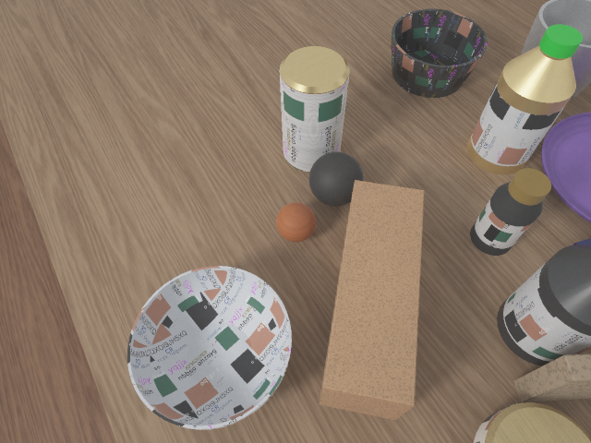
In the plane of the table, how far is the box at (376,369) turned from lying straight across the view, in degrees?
approx. 79°
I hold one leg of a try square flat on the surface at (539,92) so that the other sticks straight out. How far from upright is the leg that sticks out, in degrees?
approx. 56°
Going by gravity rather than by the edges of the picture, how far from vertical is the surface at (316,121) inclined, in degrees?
approx. 0°
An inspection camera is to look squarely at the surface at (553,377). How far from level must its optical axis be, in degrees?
approx. 0°
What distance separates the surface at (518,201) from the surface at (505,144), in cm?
approx. 10.6 cm
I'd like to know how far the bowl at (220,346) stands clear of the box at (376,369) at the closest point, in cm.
approx. 2.8 cm
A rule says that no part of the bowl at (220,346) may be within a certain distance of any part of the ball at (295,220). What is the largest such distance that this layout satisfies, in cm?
approx. 6.2 cm
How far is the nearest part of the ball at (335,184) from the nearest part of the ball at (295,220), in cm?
approx. 1.5 cm
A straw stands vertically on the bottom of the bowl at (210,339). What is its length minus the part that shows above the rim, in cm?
approx. 4.7 cm
